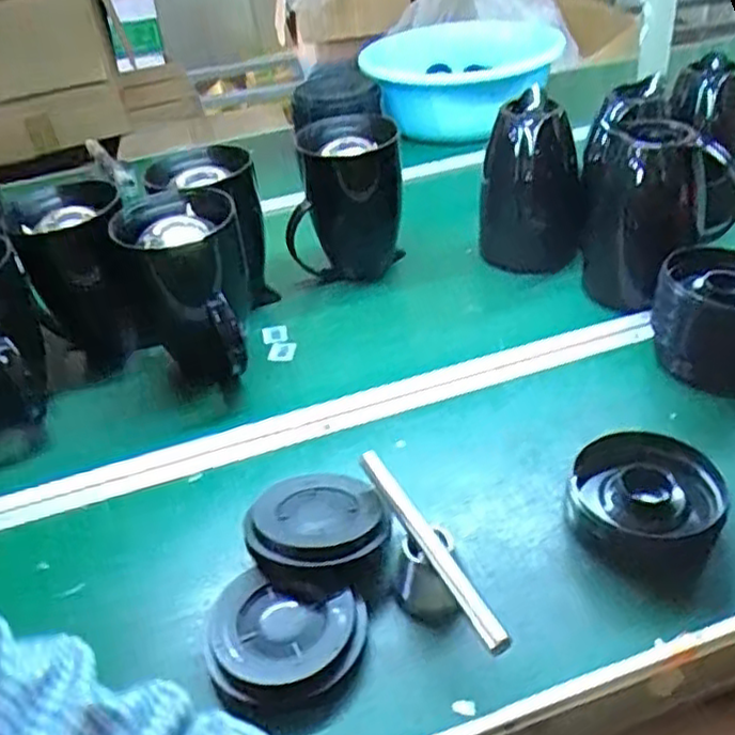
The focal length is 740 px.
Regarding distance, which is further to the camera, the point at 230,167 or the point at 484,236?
the point at 484,236

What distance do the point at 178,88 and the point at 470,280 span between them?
1.387 metres

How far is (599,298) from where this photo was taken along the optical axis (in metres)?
0.940

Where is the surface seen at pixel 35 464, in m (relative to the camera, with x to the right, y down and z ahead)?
(-0.348, 0.101, 0.778)

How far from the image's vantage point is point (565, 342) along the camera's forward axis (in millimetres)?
853

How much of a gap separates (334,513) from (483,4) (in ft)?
6.945

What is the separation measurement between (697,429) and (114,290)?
0.646 metres

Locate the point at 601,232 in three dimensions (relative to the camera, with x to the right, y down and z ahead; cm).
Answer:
(29.0, -16.7, 91.6)

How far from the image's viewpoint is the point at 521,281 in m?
0.977

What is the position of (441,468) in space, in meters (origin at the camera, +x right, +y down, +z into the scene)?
(0.072, 0.099, 0.724)

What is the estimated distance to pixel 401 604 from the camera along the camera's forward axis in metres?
0.591

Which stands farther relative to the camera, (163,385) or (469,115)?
(469,115)

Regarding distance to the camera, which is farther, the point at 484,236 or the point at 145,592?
the point at 484,236

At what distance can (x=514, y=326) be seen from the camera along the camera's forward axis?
954 mm

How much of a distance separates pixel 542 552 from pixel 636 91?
627 millimetres

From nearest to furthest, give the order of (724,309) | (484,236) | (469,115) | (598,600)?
1. (598,600)
2. (724,309)
3. (484,236)
4. (469,115)

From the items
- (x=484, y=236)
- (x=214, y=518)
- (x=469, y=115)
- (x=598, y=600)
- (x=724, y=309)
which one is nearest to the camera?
(x=598, y=600)

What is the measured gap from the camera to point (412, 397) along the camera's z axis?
0.796 m

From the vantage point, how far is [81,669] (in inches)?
12.57

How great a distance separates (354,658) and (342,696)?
2.7 centimetres

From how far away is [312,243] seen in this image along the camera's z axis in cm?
105.8

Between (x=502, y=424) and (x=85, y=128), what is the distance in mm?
1692

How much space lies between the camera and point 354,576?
0.586m
